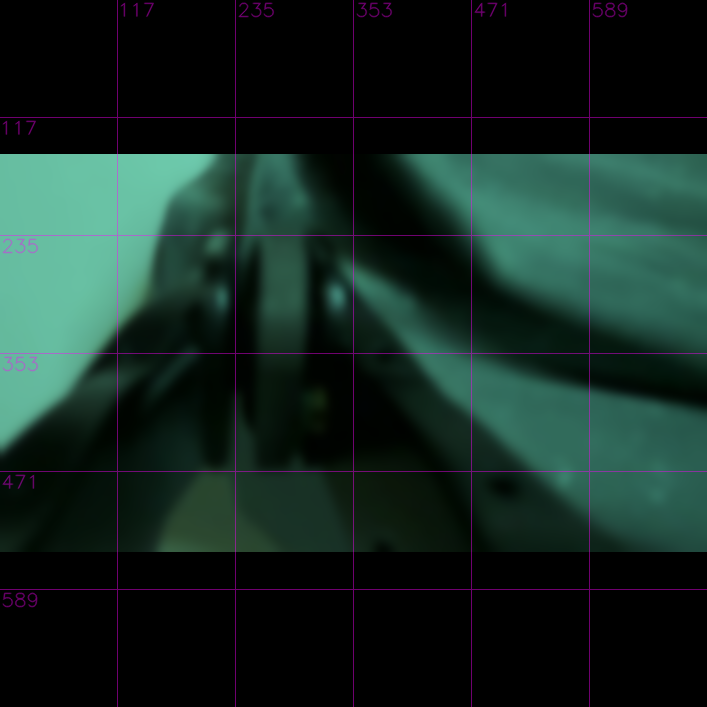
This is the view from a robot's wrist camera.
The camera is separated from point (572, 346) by 7.4 inches.
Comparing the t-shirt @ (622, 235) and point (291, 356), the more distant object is the t-shirt @ (622, 235).
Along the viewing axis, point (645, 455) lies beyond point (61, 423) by 4.9 inches.
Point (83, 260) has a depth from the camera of 7.2 inches.
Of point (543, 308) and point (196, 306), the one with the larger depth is point (543, 308).
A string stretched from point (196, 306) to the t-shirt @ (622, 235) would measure 6.0 inches.
